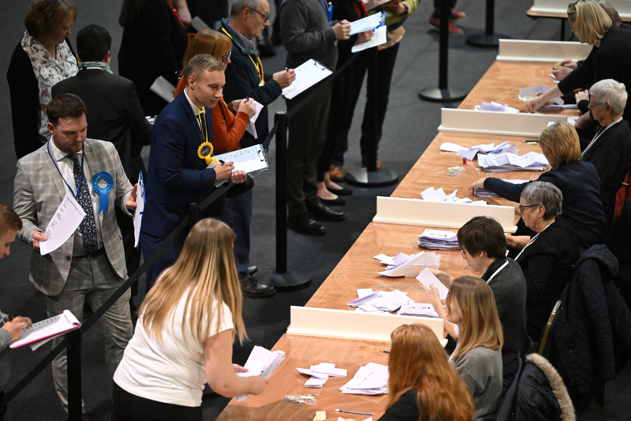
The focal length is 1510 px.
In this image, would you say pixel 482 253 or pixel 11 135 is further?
pixel 11 135

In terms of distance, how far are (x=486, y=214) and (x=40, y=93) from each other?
237 centimetres

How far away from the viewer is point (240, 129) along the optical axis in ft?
24.2

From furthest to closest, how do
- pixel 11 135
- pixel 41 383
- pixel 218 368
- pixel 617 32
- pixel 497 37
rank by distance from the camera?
pixel 497 37
pixel 11 135
pixel 617 32
pixel 41 383
pixel 218 368

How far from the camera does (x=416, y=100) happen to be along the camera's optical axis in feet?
49.2

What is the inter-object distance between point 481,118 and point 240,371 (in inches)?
210

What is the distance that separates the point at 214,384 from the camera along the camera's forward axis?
181 inches

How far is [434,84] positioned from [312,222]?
5.29 metres

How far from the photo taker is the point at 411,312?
630 centimetres

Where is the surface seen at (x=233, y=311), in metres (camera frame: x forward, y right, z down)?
(4.67, -0.25, 0.31)

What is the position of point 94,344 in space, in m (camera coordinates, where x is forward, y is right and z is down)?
(8.12, -1.18, 0.72)

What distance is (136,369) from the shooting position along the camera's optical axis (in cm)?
475

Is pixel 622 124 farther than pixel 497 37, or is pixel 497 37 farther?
pixel 497 37

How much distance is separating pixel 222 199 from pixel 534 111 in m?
3.45

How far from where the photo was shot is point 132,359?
15.8 feet

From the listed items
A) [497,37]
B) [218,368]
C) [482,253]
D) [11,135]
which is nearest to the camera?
[218,368]

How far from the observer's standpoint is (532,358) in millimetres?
5286

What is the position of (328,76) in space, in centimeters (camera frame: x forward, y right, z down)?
(1022, 9, -91)

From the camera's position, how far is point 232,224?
29.1ft

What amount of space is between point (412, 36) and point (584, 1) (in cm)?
839

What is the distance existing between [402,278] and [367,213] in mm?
4178

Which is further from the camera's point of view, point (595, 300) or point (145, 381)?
point (595, 300)

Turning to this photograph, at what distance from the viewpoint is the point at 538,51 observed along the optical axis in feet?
40.9
